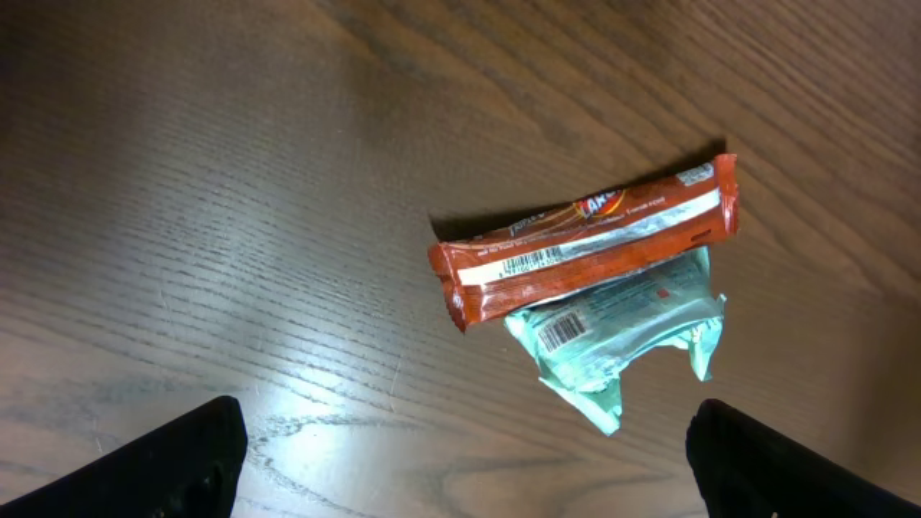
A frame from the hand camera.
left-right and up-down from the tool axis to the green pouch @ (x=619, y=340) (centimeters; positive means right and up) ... [8.0, -7.0]
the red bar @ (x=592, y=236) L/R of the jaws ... right
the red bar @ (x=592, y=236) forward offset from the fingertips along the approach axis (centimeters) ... 15.4
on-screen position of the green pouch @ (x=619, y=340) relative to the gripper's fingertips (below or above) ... above
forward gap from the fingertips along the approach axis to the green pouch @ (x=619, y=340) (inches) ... 5.0
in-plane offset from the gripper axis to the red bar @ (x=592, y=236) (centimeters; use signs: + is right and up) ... [6.7, -2.4]
